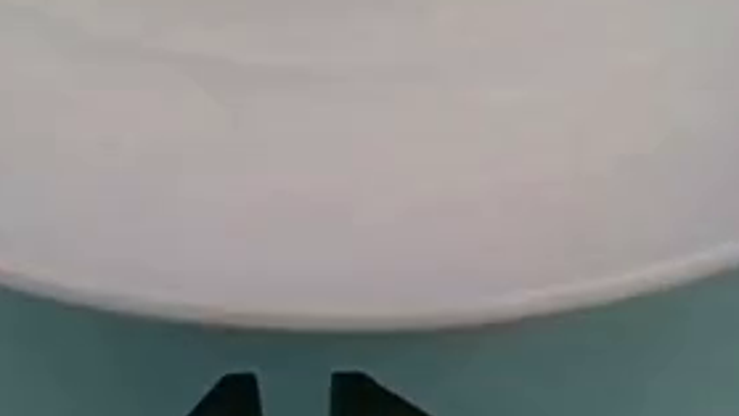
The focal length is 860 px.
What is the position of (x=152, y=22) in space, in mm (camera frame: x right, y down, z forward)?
(-27, -23, 106)

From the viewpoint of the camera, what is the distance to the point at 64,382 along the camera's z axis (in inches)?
4.28

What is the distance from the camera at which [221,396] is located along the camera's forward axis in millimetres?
96

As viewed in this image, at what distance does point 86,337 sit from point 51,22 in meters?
0.041

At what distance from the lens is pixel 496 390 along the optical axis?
0.119m

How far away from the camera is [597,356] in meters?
0.121

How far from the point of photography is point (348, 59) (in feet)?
0.361

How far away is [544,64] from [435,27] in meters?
0.014

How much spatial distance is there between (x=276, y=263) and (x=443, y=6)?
42 mm

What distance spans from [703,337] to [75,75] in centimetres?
9.0

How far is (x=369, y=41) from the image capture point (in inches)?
4.38

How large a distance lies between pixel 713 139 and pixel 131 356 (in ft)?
0.251

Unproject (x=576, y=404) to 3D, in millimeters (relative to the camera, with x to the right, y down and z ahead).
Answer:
(27, 27, 120)

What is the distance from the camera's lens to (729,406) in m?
0.124

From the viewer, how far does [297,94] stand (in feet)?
0.351

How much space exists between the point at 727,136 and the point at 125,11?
7.4 centimetres

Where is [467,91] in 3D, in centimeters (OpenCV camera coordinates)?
(1.1, -1.4, 11.1)

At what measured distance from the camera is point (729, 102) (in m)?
0.111
